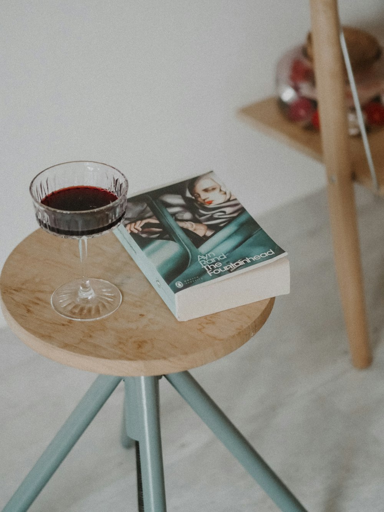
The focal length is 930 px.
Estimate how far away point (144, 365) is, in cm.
92.2
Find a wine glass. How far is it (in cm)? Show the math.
Pixel: (81, 221)
Endpoints: (76, 162), (87, 319)
Span in the image = √((87 − 76)² + (319 − 162)²) = 157 px
Real span ≈ 16.6 cm
Depth = focal length × real span / span in the image = 930 × 16.6 / 157 = 98.3 cm
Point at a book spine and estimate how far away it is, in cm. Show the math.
Pixel: (147, 267)
Endpoints: (117, 227), (176, 317)
Span in the image = √((176 − 117)² + (317 − 227)²) = 108 px
Real span ≈ 11.5 cm
Depth = focal length × real span / span in the image = 930 × 11.5 / 108 = 99.0 cm
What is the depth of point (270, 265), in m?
0.971
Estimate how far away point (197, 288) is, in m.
0.947
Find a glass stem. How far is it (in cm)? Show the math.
Pixel: (84, 280)
Endpoints: (82, 238), (86, 298)
Span in the image = √((86 − 82)² + (298 − 238)²) = 60 px
Real span ≈ 6.4 cm
Depth = focal length × real span / span in the image = 930 × 6.4 / 60 = 99.2 cm
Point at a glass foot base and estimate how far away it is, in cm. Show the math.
Pixel: (87, 301)
Endpoints: (50, 302), (121, 297)
Span in the image = √((121 − 50)² + (302 − 297)²) = 71 px
Real span ≈ 7.5 cm
Depth = focal length × real span / span in the image = 930 × 7.5 / 71 = 98.2 cm
